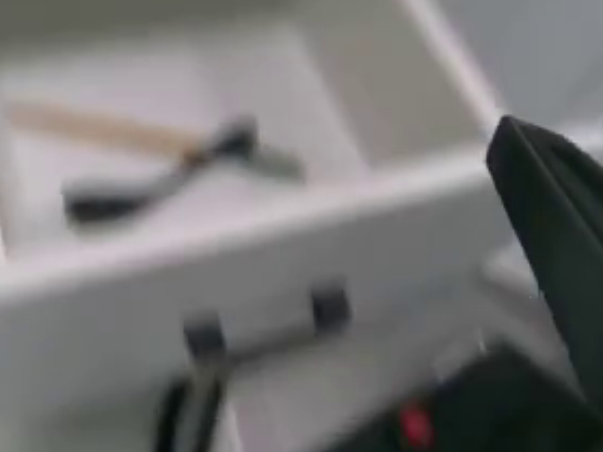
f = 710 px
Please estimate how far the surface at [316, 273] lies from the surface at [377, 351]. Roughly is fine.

12 in

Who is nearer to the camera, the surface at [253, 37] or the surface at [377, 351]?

the surface at [253, 37]

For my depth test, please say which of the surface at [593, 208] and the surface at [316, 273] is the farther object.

the surface at [316, 273]

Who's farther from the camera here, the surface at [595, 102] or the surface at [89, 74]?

the surface at [595, 102]

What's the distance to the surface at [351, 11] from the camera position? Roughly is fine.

22 in

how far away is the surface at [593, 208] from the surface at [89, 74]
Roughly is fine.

20 in

